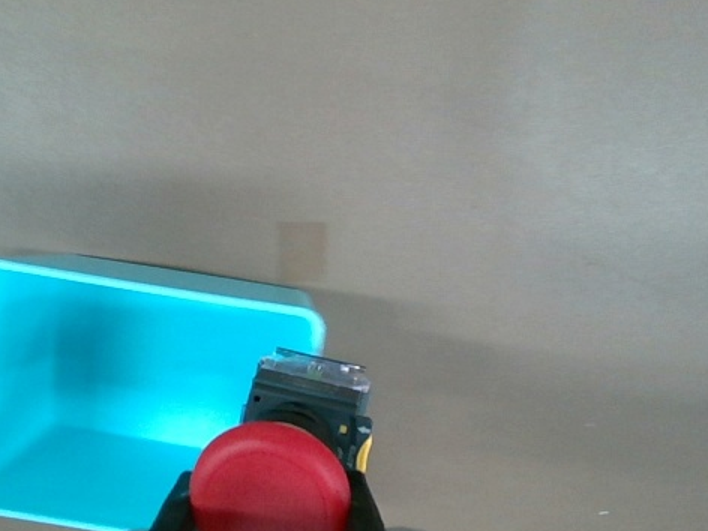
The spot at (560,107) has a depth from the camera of 0.286 m.
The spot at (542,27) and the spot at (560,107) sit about 0.037 m from each other.
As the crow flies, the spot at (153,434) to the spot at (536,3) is 0.290 m.
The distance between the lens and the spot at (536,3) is 0.278 m.
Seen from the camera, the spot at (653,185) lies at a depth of 0.293 m.
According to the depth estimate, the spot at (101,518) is 0.247 m from the camera.
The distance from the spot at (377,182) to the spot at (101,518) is 0.202 m.
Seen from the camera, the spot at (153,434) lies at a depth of 0.308 m.
